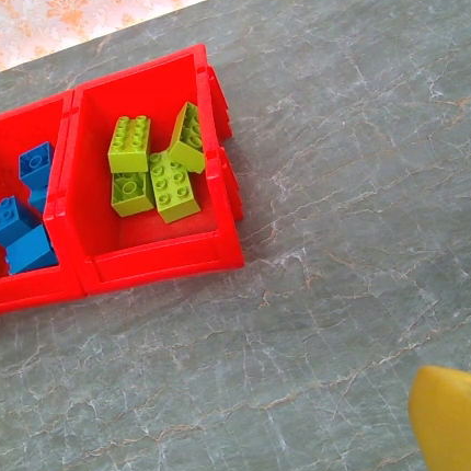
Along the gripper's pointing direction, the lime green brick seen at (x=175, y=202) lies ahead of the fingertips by 10 inches.
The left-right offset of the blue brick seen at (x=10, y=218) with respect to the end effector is 6 inches to the left.
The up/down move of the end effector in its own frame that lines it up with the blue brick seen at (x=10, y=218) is 3 inches down.
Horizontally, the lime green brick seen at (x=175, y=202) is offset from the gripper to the left.
